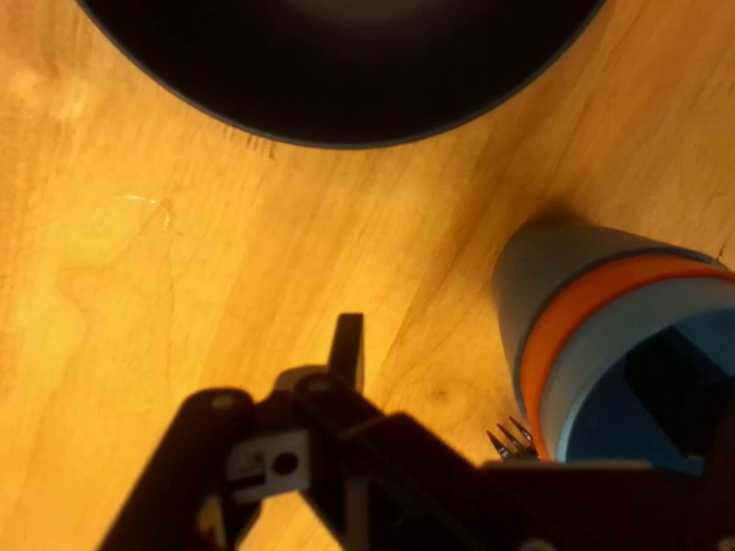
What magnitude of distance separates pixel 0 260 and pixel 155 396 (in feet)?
0.286

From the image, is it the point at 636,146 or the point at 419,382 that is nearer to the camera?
the point at 636,146

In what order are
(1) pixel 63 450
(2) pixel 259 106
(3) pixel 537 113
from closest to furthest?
(2) pixel 259 106 < (3) pixel 537 113 < (1) pixel 63 450

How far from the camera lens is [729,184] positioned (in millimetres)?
235

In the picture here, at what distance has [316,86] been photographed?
0.675 ft

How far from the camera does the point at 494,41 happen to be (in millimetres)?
191

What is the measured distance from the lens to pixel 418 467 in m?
0.086

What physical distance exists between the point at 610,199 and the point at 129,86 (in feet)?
0.659

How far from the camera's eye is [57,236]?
24.2 cm

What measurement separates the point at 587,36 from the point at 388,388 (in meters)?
0.173

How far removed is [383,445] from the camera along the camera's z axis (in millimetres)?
92

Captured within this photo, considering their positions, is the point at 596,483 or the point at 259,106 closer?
the point at 596,483

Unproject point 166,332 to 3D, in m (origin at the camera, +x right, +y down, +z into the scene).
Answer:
(-0.090, 0.026, 0.256)

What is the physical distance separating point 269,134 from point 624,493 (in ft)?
0.424

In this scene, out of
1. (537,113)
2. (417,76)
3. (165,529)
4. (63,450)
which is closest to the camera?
(165,529)

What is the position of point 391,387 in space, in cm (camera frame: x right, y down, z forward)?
(1.2, 5.3, 26.6)

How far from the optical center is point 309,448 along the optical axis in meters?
0.115

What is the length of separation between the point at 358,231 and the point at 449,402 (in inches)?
3.75

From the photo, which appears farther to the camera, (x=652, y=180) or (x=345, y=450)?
(x=652, y=180)

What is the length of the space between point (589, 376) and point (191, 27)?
0.548 ft

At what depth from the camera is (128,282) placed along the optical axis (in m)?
0.248

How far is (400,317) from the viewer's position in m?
0.254

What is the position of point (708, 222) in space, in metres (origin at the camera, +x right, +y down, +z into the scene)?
(0.149, -0.023, 0.240)
